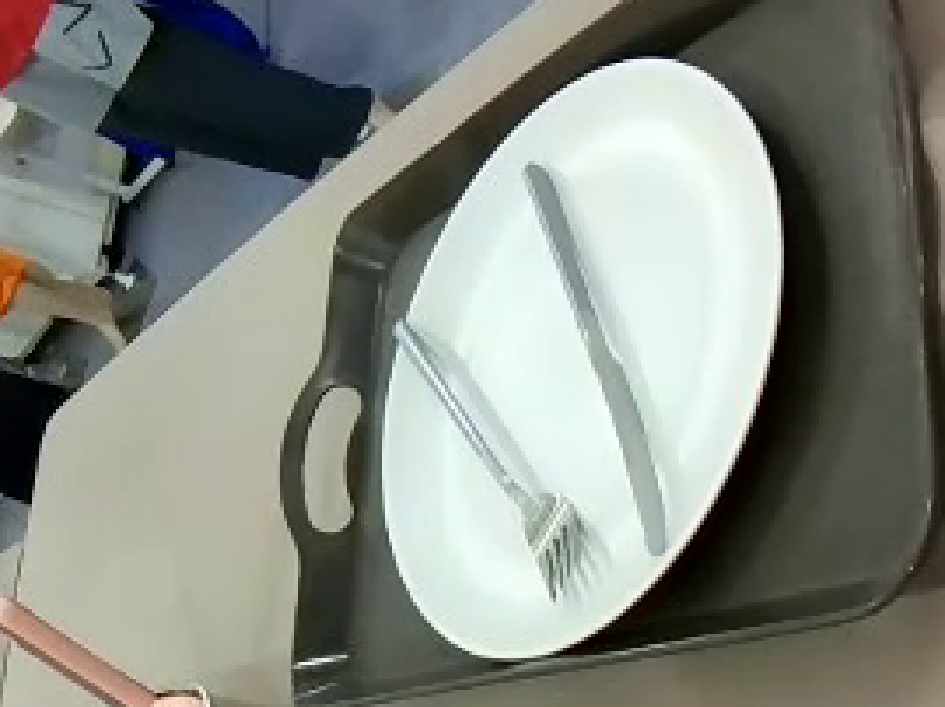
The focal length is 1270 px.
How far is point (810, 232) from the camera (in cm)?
43.8
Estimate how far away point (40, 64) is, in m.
2.22
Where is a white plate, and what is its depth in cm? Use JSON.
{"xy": [659, 169], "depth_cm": 50.1}
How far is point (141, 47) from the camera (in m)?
2.29
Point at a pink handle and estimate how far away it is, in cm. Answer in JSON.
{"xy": [124, 694], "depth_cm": 70.6}
